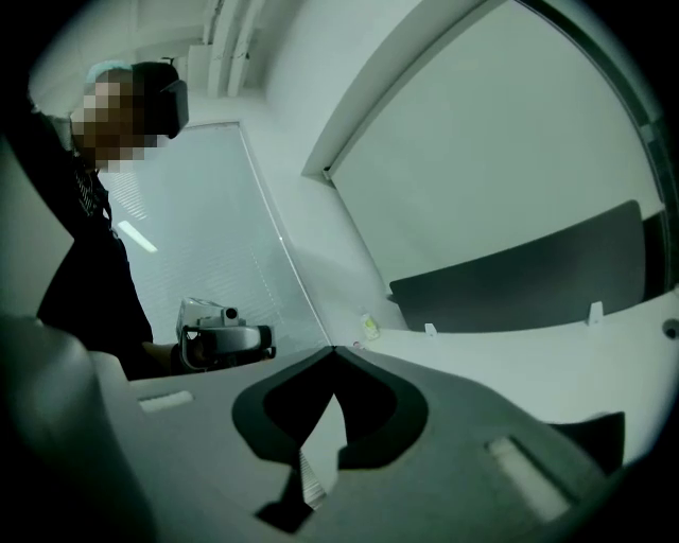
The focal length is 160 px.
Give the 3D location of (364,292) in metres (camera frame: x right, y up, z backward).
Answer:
(0.162, -0.138, -0.909)

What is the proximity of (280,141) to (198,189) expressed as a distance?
651 mm

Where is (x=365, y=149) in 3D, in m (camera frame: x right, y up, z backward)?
(0.138, 0.567, -0.653)

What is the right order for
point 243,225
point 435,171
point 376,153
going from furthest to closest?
1. point 243,225
2. point 376,153
3. point 435,171

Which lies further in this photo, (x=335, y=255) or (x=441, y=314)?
(x=335, y=255)

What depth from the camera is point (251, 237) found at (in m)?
0.784

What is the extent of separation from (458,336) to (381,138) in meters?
0.854

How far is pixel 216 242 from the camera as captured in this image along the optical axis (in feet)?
2.281

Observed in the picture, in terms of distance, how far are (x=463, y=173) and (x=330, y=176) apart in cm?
71.4

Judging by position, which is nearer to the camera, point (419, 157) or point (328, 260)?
point (419, 157)

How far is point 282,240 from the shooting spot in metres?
0.846

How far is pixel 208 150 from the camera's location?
77.4 centimetres

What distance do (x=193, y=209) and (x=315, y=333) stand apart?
0.942 m

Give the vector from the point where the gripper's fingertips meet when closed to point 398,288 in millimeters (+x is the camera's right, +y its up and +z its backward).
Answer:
(262, -32, -526)

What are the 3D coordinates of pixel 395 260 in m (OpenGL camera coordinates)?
(0.292, 0.039, -0.768)

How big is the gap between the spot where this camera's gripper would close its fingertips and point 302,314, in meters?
0.720

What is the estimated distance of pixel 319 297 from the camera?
0.808m

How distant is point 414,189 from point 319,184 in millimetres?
635

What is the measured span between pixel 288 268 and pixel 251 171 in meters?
0.703

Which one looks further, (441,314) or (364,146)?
(364,146)

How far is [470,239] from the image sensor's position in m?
0.461

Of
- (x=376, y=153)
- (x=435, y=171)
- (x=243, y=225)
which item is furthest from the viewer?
(x=243, y=225)

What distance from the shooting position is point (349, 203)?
2.855 feet

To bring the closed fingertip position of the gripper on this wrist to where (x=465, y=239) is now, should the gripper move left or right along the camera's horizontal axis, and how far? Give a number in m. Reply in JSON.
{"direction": "right", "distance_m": 0.466}

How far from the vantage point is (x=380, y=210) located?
2.409 ft

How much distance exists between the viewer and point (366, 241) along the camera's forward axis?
34.54 inches

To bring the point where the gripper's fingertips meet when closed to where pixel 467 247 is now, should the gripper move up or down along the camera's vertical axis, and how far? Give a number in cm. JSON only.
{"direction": "up", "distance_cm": 12.7}
